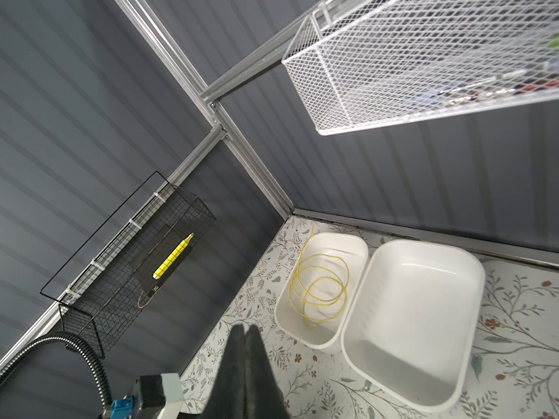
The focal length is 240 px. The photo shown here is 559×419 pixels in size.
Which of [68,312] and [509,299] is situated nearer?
[509,299]

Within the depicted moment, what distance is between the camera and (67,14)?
1.462 feet

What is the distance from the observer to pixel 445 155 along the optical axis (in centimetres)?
42.1

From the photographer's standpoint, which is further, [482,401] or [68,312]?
[68,312]

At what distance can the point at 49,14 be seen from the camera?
426mm

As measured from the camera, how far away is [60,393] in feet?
1.682

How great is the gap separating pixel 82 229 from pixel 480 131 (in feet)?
2.539

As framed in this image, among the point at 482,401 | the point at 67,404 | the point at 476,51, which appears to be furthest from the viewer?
the point at 67,404

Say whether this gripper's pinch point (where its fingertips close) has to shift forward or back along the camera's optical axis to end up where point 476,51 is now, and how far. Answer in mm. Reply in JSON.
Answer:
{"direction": "forward", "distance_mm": 106}

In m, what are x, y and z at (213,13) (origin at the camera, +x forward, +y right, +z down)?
(0.441, -0.130, -0.362)

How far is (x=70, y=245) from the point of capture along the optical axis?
1.616 ft

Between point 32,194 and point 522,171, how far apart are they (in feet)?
2.864

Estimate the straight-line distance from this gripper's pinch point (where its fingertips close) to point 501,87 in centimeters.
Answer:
25.2

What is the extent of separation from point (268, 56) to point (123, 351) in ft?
2.513

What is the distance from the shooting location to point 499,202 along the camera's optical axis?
437 mm

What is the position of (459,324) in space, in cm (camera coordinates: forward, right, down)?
(42.8, 28.3, 17.2)

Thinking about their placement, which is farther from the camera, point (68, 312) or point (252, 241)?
point (252, 241)

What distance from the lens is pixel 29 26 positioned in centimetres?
40.9

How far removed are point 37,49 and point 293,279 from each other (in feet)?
2.435

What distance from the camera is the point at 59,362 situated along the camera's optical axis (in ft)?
1.654

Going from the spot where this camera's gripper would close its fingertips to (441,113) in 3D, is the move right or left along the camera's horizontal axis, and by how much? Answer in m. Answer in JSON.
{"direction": "right", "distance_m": 0.158}

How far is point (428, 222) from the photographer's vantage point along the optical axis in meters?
0.566

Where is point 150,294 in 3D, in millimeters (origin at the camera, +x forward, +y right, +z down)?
(488, -286, 176)

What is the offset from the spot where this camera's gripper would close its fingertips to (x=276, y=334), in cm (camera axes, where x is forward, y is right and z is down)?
(49.1, 0.3, 23.7)

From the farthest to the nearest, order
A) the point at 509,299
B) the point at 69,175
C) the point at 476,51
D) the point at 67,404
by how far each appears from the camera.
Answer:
1. the point at 67,404
2. the point at 69,175
3. the point at 509,299
4. the point at 476,51

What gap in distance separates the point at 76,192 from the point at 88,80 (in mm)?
247

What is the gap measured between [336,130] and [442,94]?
112 mm
